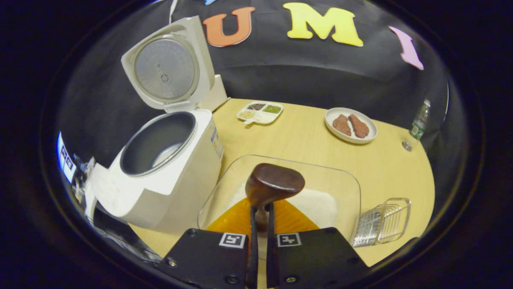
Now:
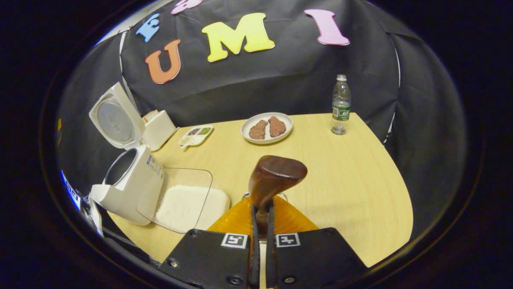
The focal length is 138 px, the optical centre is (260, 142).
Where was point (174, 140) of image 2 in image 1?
[227, 111]
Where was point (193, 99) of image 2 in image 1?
[257, 71]
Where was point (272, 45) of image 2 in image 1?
[361, 44]
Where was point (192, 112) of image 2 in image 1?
[252, 85]
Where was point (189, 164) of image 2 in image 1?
[257, 147]
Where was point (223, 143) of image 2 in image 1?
[302, 129]
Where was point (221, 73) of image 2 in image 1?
[300, 52]
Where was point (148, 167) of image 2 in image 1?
[211, 145]
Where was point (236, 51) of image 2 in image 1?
[323, 36]
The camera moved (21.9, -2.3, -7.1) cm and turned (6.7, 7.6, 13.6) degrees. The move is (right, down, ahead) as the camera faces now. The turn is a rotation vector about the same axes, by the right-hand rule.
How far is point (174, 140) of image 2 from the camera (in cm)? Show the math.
In image 1: (227, 111)
Lens distortion: too large to triangulate
Depth by eye ≈ 66.9 cm
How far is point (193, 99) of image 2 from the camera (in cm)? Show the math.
In image 1: (257, 71)
Lens distortion: too large to triangulate
Depth by eye ≈ 72.6 cm
